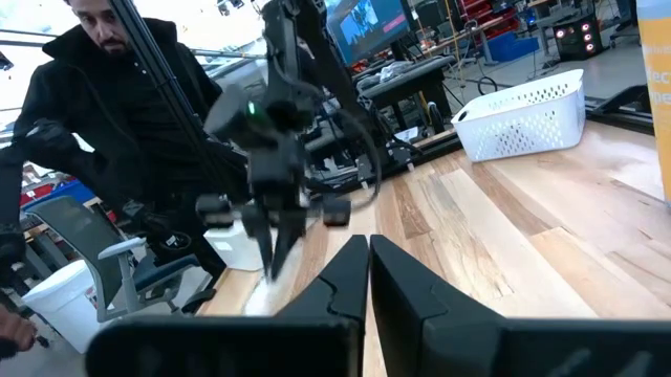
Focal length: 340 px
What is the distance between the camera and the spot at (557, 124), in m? 0.510 m
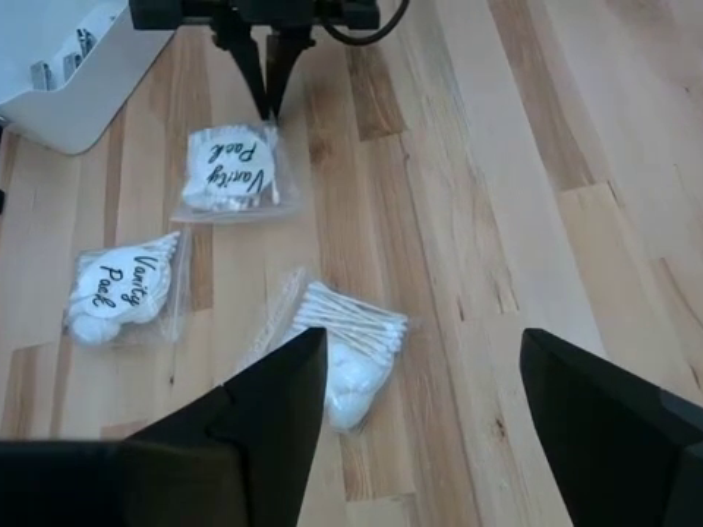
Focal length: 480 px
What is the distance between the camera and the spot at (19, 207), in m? 0.457 m
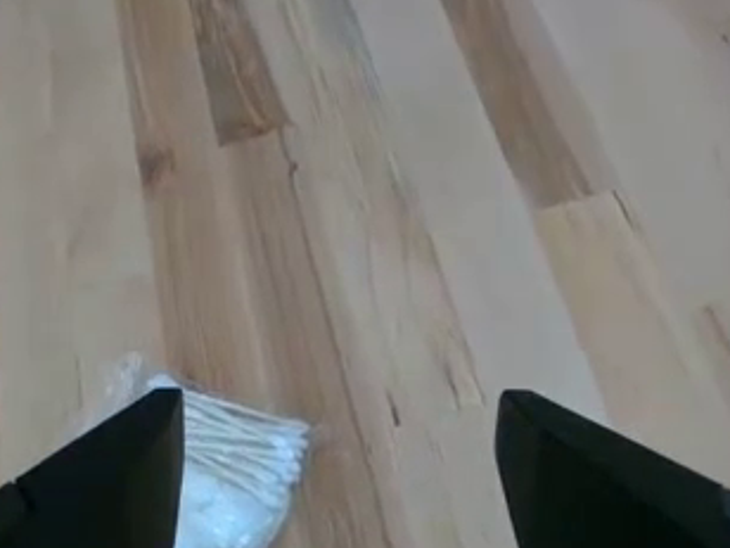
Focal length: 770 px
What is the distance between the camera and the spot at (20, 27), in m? 0.446 m
